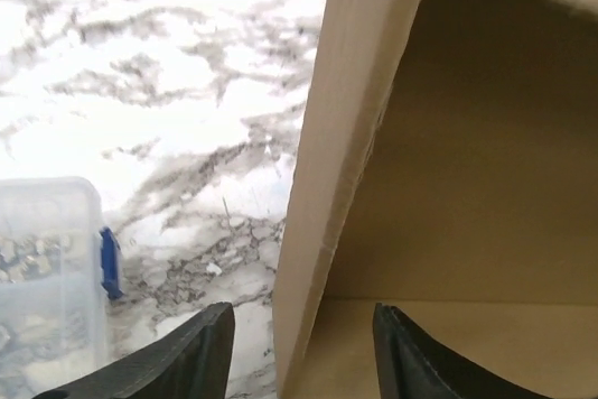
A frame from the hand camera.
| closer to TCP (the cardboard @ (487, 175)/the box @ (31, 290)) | The cardboard. |
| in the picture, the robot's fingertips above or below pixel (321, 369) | Above. |
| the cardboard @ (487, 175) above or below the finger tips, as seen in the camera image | Above. |
